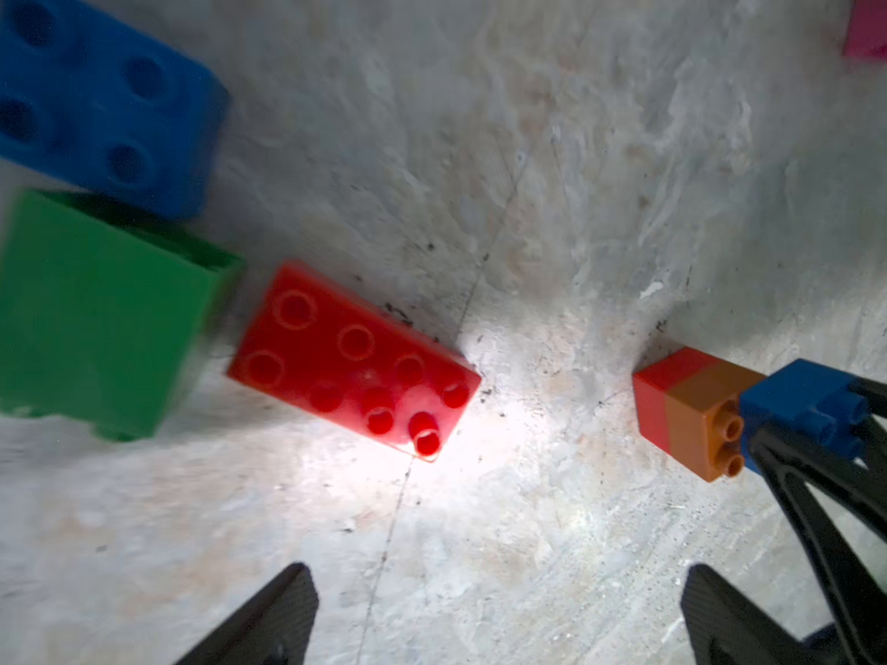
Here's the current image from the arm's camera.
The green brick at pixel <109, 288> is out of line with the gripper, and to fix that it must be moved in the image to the right.
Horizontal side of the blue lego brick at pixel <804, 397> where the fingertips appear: left
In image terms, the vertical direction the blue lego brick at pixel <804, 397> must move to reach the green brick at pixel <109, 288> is up.
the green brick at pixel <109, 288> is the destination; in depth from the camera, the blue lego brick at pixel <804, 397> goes closer
